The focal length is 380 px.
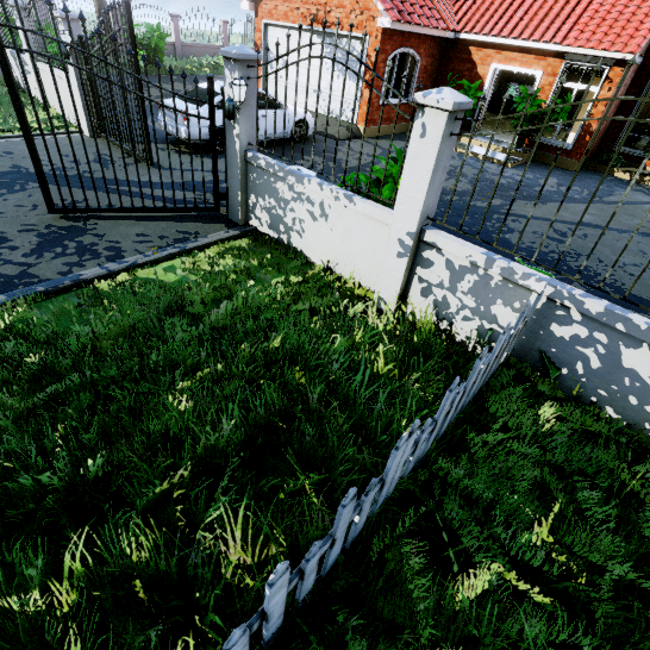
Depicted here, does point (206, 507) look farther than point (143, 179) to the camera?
No

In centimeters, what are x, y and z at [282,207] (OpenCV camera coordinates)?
(-67, -185, 588)

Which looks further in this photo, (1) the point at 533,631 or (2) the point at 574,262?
(2) the point at 574,262

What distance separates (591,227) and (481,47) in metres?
8.55

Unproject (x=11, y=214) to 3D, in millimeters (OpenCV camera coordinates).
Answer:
(-5005, -1767, 5983)

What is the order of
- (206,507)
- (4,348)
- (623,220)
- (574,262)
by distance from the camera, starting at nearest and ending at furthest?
(206,507) < (4,348) < (574,262) < (623,220)

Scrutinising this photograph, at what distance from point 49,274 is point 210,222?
101 inches

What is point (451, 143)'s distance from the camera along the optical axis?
3.86 meters

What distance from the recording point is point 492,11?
40.6 feet

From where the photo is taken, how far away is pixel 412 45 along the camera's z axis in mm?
12237

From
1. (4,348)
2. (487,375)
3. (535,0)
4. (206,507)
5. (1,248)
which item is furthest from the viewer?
(535,0)

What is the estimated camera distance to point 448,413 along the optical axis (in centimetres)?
290

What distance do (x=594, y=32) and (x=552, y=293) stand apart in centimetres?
1232

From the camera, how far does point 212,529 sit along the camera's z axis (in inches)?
103

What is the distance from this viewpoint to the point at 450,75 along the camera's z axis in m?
12.9

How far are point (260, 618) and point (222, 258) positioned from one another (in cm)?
478

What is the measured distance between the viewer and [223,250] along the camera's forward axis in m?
5.83

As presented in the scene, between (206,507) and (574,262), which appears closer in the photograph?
(206,507)

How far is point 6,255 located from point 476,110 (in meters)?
14.8

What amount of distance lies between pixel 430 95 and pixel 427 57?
12.4 m

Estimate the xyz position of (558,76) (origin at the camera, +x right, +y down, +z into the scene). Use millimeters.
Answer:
(7366, -7840, 11596)

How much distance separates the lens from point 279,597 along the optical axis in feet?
5.71

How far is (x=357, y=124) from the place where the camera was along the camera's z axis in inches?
504
